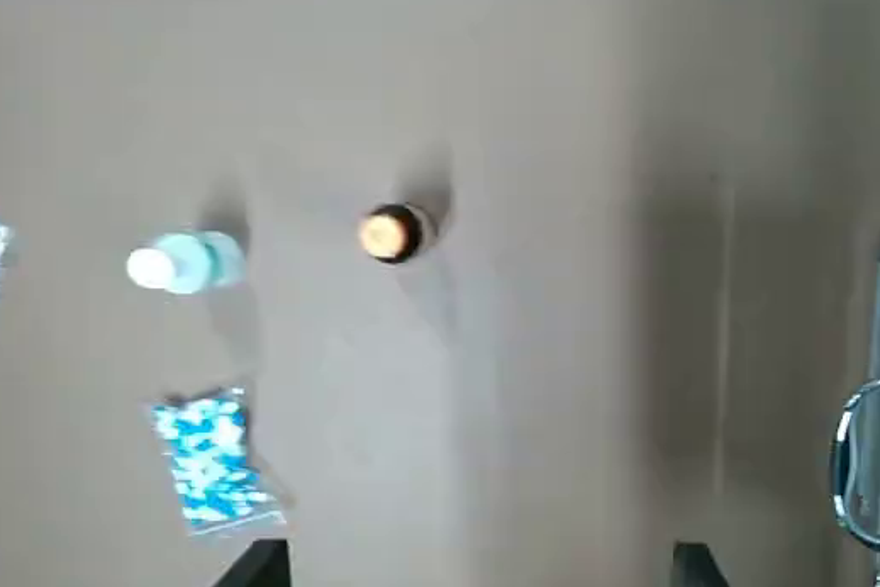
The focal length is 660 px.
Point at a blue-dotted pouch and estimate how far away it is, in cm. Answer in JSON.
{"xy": [221, 487], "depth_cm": 59.4}
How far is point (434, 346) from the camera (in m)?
0.572
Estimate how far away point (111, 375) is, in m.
0.587
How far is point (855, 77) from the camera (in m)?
0.517
